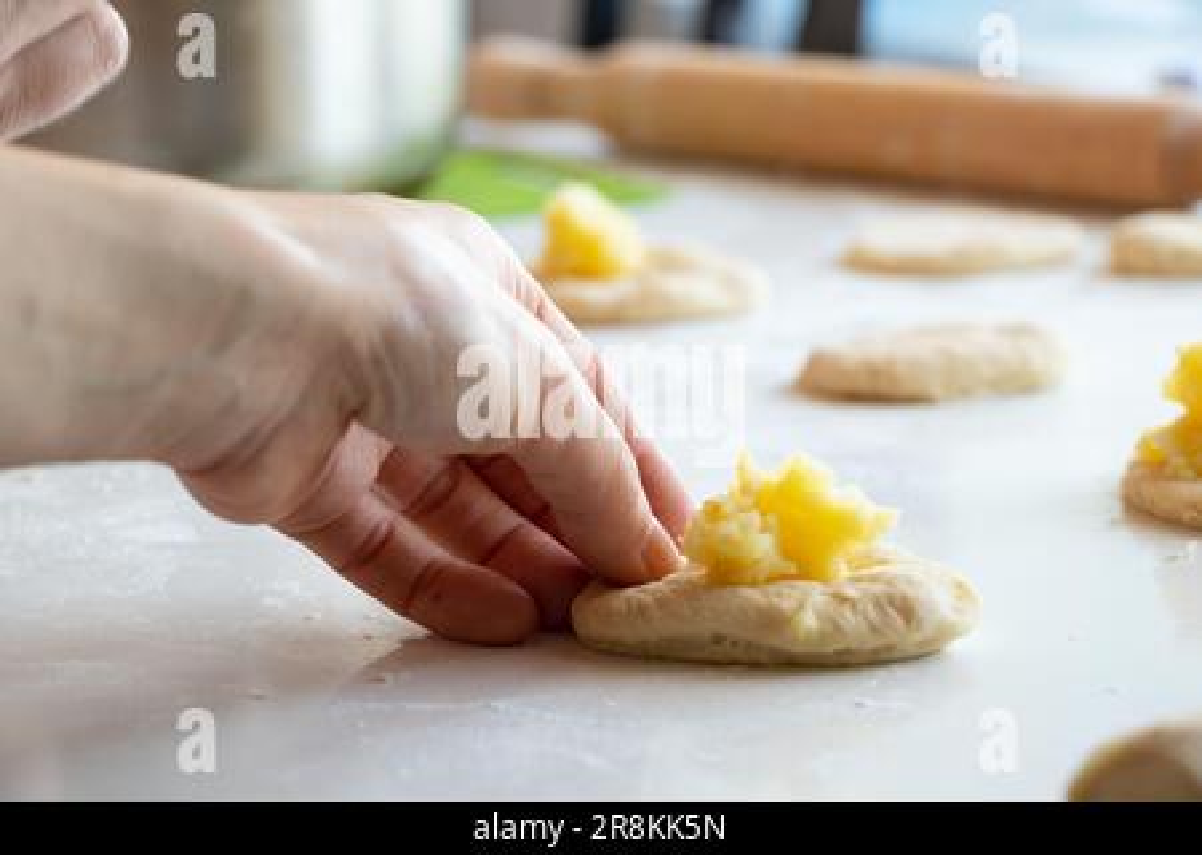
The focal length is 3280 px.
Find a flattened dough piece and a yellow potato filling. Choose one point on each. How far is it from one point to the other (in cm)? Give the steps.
Flattened dough piece: pixel (786, 618), depth: about 73.1 cm
Yellow potato filling: pixel (783, 525), depth: about 75.1 cm
Difference in the image plane: about 2.0 cm
Depth difference = 75.1 - 73.1 = 2.0 cm
Straight-line distance = sqrt(difference in the image plane^2 + depth difference^2) = sqrt(2.0^2 + 2.0^2) = 2.8 cm
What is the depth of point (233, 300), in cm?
64.2
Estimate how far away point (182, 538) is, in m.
0.84
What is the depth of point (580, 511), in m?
0.73
